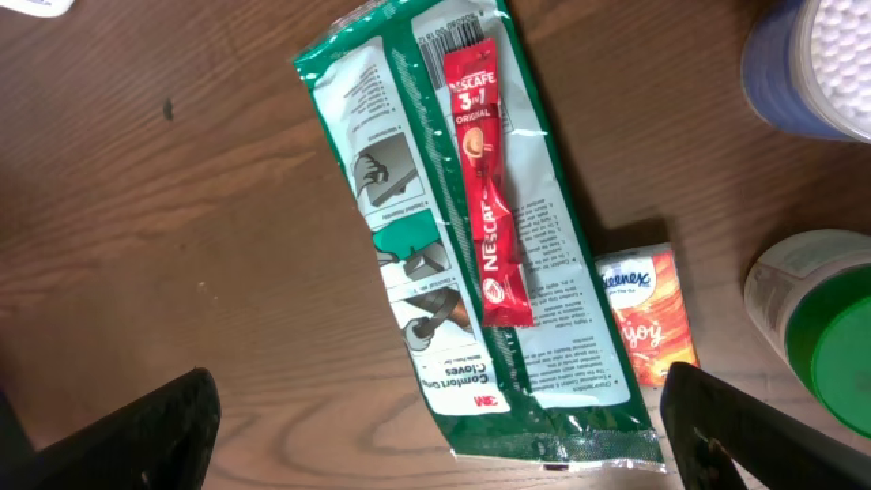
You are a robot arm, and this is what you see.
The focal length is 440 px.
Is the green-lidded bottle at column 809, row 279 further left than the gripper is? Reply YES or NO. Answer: NO
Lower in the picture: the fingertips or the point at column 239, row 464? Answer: the point at column 239, row 464
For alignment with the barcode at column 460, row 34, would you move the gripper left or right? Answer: right
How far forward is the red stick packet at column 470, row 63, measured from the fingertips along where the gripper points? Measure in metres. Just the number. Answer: 0.181
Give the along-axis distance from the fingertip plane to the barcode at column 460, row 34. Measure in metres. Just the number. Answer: 0.195
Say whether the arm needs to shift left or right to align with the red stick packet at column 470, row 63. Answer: right
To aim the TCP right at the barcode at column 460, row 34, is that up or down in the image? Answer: up
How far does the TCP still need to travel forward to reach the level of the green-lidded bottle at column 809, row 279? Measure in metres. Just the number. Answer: 0.089
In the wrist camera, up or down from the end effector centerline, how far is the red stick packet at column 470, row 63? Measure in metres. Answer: up 0.061
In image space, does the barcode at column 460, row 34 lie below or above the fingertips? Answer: above
